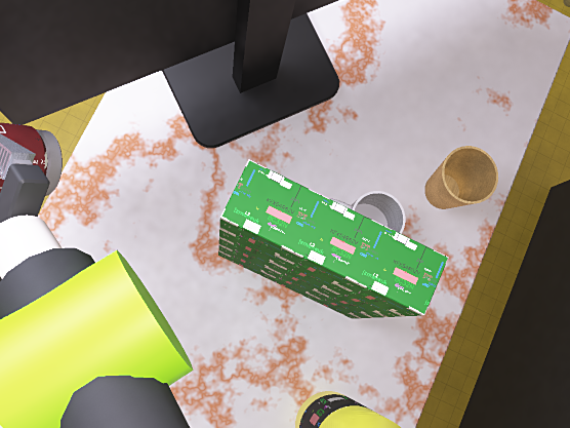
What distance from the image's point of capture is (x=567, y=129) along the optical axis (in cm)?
158.6

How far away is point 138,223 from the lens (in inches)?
32.72

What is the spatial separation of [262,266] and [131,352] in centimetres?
33.1

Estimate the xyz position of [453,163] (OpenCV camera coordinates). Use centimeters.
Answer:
(22.8, -6.8, 84.5)

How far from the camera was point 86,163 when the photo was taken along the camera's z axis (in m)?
0.837

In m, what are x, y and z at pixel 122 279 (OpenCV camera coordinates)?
(-0.108, 0.044, 0.421)

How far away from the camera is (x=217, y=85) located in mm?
865

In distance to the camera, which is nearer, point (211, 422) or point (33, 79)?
point (33, 79)

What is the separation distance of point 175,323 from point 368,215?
0.972 feet

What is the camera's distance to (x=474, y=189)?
2.762ft

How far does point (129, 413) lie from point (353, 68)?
2.083 ft

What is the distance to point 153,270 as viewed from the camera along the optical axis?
0.822m

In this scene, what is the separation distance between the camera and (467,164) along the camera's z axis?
2.745 ft

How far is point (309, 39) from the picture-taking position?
0.891m

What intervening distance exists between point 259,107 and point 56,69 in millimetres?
299

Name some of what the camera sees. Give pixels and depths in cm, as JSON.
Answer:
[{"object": "cup", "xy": [462, 179], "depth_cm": 86.8}, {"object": "box", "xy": [325, 248], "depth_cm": 54.5}, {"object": "monitor", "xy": [149, 12], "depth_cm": 61.4}]
